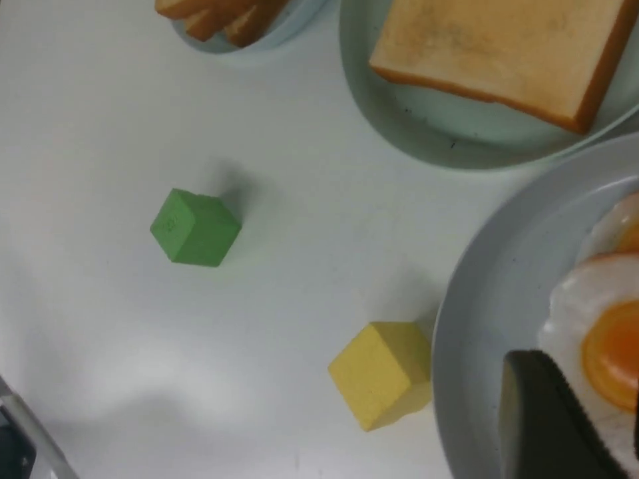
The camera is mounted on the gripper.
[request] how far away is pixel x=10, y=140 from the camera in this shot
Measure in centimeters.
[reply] 64.3 centimeters
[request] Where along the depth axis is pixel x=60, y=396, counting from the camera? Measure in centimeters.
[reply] 51.5 centimeters
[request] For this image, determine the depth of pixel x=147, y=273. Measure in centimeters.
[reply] 45.2 centimeters
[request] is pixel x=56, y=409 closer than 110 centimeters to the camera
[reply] yes
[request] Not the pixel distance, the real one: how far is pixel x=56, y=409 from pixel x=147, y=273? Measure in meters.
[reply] 0.162 meters
